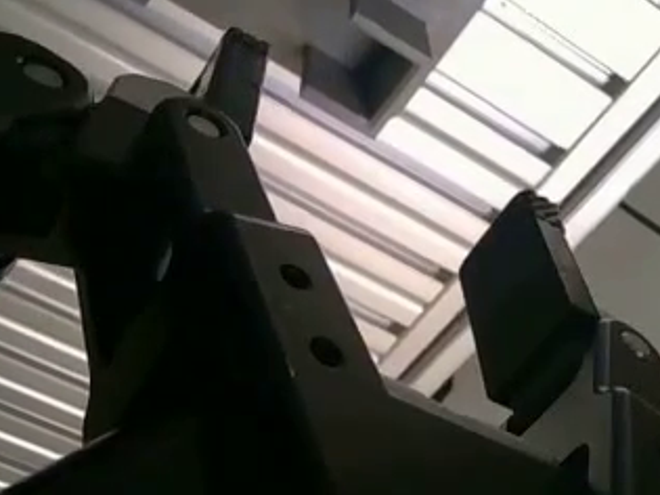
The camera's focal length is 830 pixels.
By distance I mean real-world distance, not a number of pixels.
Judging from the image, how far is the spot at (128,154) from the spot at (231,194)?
17 mm.
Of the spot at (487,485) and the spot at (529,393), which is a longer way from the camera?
The spot at (529,393).
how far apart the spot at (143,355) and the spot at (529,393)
57 mm.
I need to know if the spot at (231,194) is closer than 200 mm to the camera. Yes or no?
Yes.
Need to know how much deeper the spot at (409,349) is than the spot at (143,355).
327 mm.
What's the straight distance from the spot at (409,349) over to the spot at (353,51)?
165 mm.
